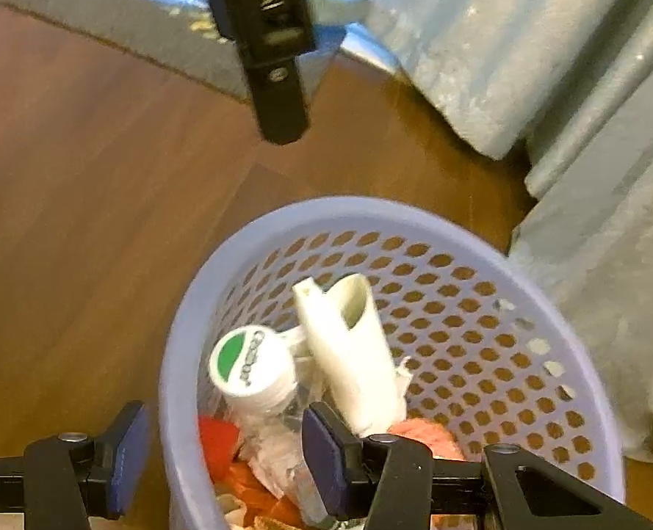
<question>How far does the camera sit from pixel (21, 376)? Roughly is fine. Use a full sentence.</question>
<answer>From where the picture was taken, pixel (21, 376) is about 33 centimeters away.</answer>
<question>Can you measure pixel (596, 175) to pixel (620, 25)? Roughly is fine. Use a full sentence.</question>
<answer>In the real scene, pixel (596, 175) and pixel (620, 25) are separated by 31 centimeters, point to point.</answer>
<question>Along the viewing direction, how far away is pixel (646, 103)? Roughly is fine. Use a full sentence.</question>
<answer>The depth of pixel (646, 103) is 45 centimeters.</answer>
<question>How far off is pixel (496, 209) from whoever took this picture? Roughly is fine. Use a full sentence.</question>
<answer>From the look of it, pixel (496, 209) is 64 centimeters from the camera.</answer>
<question>ok so pixel (327, 64) and pixel (596, 175), which one is further away from the camera in this shot
Use a full sentence.</question>
<answer>Checking pixel (327, 64) against pixel (596, 175), the farther from the camera turns out to be pixel (327, 64).</answer>
<question>Compute the norm of the vector from pixel (646, 103) to pixel (496, 209). Roughly is fine. Use a full sentence.</question>
<answer>The distance separating pixel (646, 103) and pixel (496, 209) is roughly 24 centimeters.</answer>
<question>I'd like the distance from the camera to pixel (358, 144). Roughly is fine. Use a full sentence.</question>
<answer>From the viewpoint of this photo, pixel (358, 144) is 62 centimeters away.</answer>
